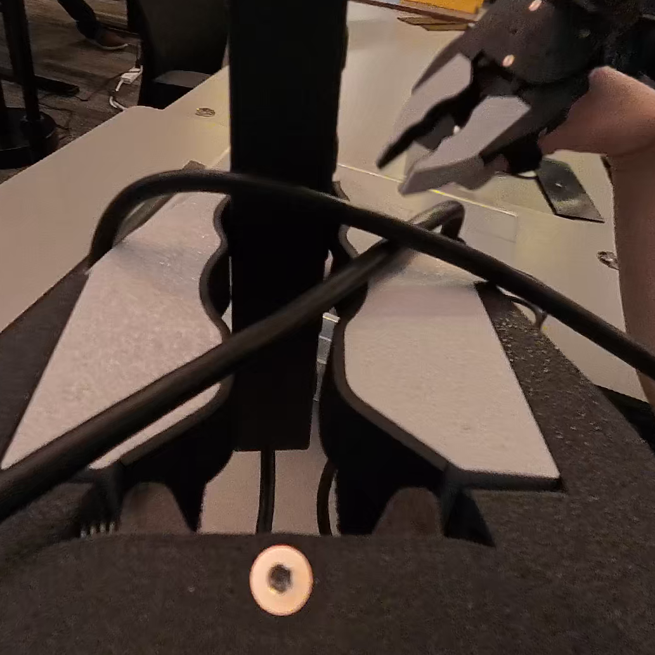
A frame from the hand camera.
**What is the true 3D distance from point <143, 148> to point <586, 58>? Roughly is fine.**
54 cm

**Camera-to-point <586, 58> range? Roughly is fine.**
28 cm

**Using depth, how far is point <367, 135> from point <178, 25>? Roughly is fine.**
72 cm

